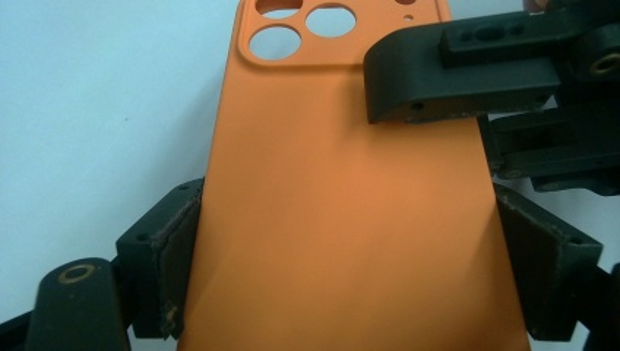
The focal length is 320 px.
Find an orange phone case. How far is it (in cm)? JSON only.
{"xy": [351, 255], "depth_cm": 7.7}
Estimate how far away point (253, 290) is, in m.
0.075
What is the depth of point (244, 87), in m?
0.094
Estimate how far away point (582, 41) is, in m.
0.059
